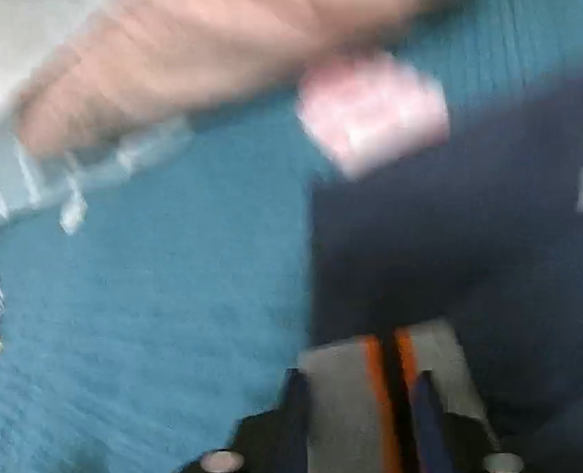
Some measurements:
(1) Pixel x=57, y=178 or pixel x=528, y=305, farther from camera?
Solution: pixel x=57, y=178
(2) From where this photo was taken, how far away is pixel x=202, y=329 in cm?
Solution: 24.0
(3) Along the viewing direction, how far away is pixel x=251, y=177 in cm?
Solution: 26.7
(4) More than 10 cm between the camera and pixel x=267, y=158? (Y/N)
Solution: Y
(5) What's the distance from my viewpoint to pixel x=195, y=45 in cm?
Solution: 24.2
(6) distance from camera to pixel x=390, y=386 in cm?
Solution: 12.2
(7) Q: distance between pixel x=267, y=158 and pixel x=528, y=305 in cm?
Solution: 18.0
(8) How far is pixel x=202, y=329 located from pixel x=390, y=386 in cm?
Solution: 14.4
